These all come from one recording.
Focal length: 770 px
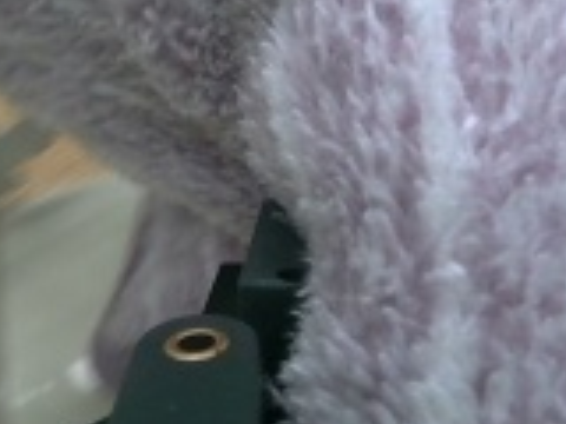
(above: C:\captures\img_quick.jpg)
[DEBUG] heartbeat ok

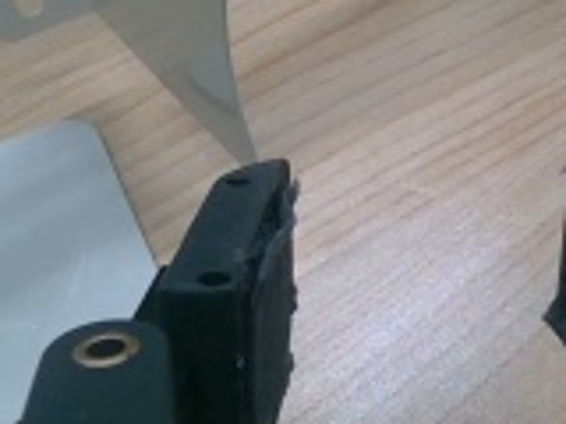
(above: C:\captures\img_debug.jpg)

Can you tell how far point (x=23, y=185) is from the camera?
18.6 centimeters, roughly.
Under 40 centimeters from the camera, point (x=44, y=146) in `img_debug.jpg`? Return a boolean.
True
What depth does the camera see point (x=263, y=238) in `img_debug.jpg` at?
8.7 centimeters, roughly.
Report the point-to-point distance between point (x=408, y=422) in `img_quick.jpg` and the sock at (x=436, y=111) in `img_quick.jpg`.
roughly 2.8 centimeters
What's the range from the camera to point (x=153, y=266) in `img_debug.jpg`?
Approximately 16.6 centimeters.
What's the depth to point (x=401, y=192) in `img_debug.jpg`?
Point (x=401, y=192) in `img_debug.jpg` sits about 17.1 centimeters away.
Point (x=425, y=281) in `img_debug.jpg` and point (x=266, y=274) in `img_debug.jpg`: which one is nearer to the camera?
Point (x=266, y=274) in `img_debug.jpg` is the nearer one.
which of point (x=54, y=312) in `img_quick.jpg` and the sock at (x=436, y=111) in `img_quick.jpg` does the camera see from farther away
Point (x=54, y=312) in `img_quick.jpg` is further away.
